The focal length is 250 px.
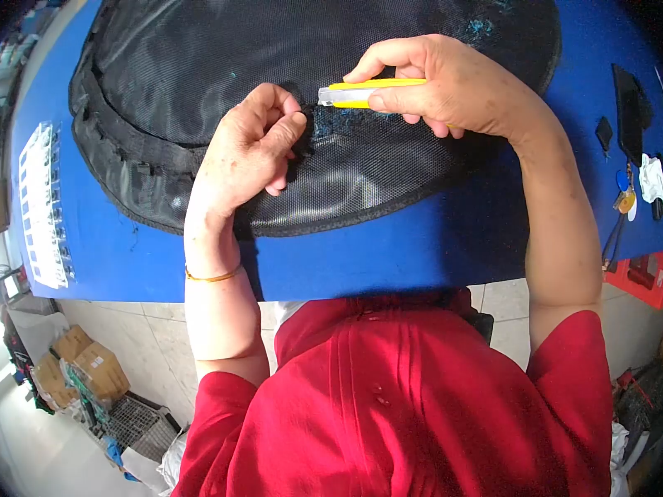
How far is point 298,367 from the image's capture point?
19.7cm

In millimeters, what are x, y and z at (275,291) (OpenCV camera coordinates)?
(-67, 51, 294)

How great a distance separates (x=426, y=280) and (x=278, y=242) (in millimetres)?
167

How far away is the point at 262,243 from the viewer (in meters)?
0.276

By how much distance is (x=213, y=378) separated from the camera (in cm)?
24.8

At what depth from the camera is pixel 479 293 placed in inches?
37.22

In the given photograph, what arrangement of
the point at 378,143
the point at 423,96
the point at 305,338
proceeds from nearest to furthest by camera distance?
the point at 423,96, the point at 378,143, the point at 305,338

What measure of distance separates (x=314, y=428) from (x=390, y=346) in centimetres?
9.3

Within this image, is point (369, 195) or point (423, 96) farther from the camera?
point (369, 195)

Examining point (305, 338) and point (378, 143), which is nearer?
point (378, 143)

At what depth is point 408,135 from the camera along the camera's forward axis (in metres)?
0.221

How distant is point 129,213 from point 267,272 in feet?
0.794

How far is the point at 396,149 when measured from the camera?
226 millimetres

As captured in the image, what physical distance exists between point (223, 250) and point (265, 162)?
0.099 m

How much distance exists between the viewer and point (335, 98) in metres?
0.208

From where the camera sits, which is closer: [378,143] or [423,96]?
[423,96]

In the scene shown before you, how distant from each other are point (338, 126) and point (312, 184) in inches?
2.50

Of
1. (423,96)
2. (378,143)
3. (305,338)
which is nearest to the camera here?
(423,96)

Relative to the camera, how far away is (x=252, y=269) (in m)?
0.289

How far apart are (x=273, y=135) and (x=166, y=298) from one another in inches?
11.65

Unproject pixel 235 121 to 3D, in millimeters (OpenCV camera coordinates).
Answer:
(-74, -100, 170)

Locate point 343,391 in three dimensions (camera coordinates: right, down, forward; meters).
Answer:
(0.009, 0.107, 0.169)

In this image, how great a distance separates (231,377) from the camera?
0.249 meters
